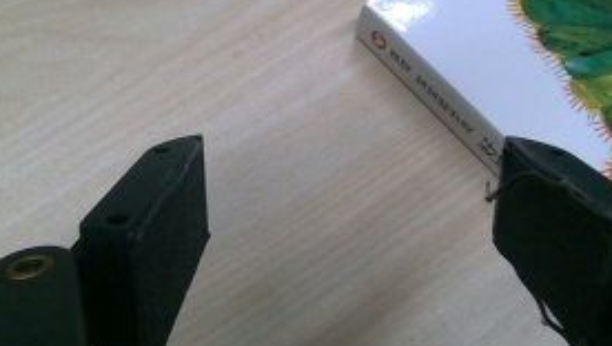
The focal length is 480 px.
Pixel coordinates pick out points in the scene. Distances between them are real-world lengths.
Q: need distance the spot at [245, 285] to the spot at [231, 143]
Use a full sentence.
A: The spot at [231, 143] lies at a distance from the spot at [245, 285] of about 41 mm.
Q: Find the distance between the spot at [245, 285] and the camera. Use a full sentence.
A: Along the camera's viewing axis, the spot at [245, 285] is 128 mm out.
Q: When you look at this photo, can you tell me which of the two, the spot at [96, 251] or the spot at [231, 143], is positioned farther away from the camera that took it? Use a full sentence.
A: Measured from the camera, the farther of the spot at [96, 251] and the spot at [231, 143] is the spot at [231, 143].
